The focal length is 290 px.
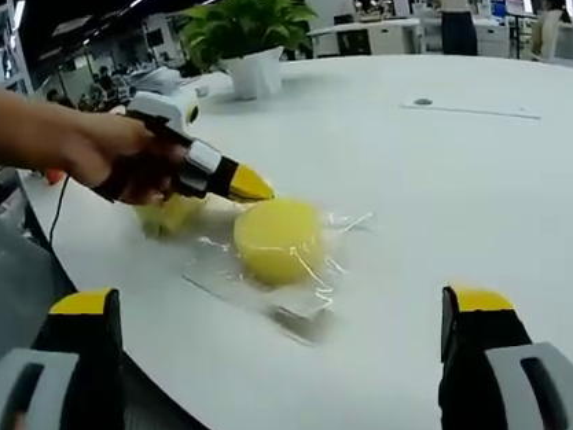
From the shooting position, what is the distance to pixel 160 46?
4304 millimetres

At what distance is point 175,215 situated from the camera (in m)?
0.335

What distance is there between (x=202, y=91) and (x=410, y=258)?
1022mm

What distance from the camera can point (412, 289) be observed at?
21.4 cm

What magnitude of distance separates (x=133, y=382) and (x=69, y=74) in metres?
6.590

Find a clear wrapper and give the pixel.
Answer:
(293, 296)

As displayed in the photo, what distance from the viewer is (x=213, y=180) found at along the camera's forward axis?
279mm

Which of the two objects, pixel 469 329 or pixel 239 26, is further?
pixel 239 26

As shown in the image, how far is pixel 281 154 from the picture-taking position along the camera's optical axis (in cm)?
45.0

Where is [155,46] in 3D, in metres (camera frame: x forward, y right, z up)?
(4.278, -2.446, 3.030)

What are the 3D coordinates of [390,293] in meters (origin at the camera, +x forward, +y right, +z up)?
(0.218, 0.083, -0.065)

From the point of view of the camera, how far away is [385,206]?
29.9cm

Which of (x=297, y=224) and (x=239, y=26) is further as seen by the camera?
(x=239, y=26)

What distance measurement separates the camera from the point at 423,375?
157 millimetres

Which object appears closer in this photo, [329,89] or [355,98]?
[355,98]

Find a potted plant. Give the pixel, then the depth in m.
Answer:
[246, 33], 0.601 m

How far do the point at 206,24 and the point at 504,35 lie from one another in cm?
299.1

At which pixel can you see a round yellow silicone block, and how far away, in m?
(278, 241), 0.235 m

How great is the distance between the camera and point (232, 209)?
0.358m

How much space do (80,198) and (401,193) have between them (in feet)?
1.911
